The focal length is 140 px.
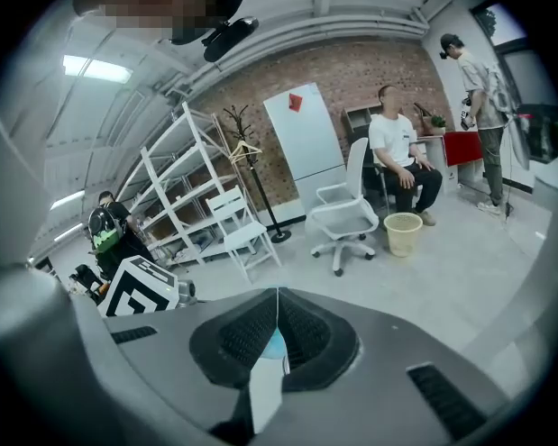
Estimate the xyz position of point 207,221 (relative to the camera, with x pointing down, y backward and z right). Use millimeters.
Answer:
(-23, -1628, -913)

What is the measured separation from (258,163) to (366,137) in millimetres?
1399

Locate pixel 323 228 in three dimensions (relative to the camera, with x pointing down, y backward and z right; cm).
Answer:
(3.3, -80.6, 26.8)

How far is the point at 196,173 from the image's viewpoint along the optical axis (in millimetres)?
1981

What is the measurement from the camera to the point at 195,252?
1844 millimetres

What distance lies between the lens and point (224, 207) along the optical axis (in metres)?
1.331

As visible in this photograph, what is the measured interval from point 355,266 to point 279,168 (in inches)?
60.71

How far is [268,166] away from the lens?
1858 mm

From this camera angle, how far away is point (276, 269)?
127.2 centimetres

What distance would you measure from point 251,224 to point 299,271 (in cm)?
67.4

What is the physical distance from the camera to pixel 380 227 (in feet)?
3.921

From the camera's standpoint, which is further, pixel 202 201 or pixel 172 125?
pixel 202 201

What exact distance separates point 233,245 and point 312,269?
0.684m

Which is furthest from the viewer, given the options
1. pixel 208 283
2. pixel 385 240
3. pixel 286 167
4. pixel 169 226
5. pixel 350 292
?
pixel 169 226

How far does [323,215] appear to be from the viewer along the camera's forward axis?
2.593 feet

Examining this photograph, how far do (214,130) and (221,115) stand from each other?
0.236m

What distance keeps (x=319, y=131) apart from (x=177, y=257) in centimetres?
288.8

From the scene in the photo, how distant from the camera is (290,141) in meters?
1.164

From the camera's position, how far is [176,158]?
189.8 cm

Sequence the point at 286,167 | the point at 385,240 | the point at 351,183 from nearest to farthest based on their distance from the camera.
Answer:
the point at 351,183, the point at 385,240, the point at 286,167

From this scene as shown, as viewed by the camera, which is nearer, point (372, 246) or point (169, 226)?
point (372, 246)

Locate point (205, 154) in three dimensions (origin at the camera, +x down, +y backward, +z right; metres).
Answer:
(-0.738, -1.266, -0.791)

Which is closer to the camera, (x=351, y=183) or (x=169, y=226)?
(x=351, y=183)
